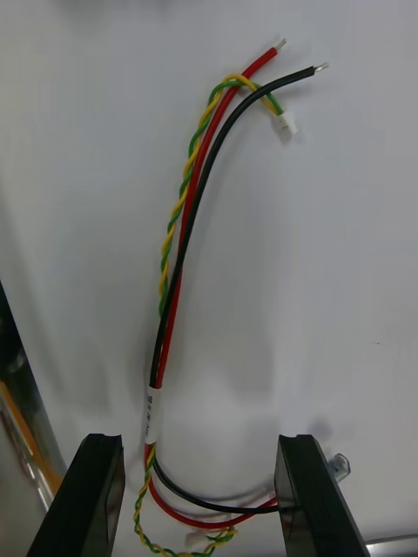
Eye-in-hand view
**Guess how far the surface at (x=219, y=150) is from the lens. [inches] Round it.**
4 inches

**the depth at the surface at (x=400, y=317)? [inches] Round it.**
4 inches

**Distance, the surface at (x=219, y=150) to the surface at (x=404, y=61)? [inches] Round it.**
2 inches

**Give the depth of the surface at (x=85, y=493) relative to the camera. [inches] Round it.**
3 inches

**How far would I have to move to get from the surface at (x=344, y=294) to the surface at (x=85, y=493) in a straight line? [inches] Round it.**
3 inches

